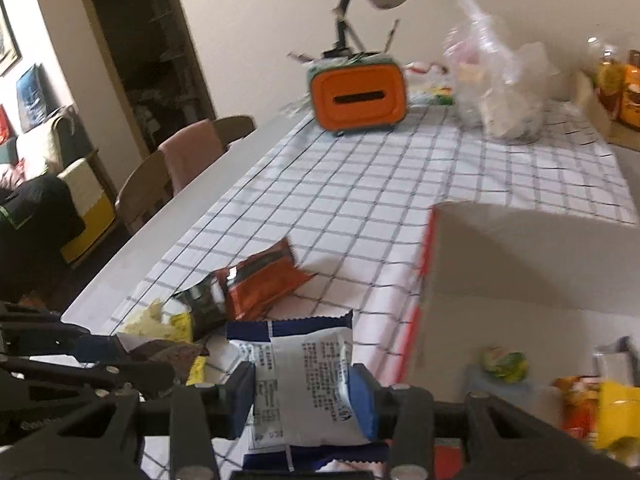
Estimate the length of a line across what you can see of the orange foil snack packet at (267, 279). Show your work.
Real span ≈ 8.3 cm
Edges: (226, 300), (296, 265)
Span in pixels = √((296 - 226)² + (300 - 265)²) = 78 px
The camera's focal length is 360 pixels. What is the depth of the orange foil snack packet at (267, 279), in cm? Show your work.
Depth = focal length · real span / span in pixels = 360 · 8.3 / 78 = 38.3 cm
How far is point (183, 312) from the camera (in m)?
0.422
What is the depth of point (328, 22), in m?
0.864
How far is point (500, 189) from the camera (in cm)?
47.0
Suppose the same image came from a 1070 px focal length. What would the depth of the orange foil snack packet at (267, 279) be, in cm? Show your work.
Depth = focal length · real span / span in pixels = 1070 · 8.3 / 78 = 113.9 cm
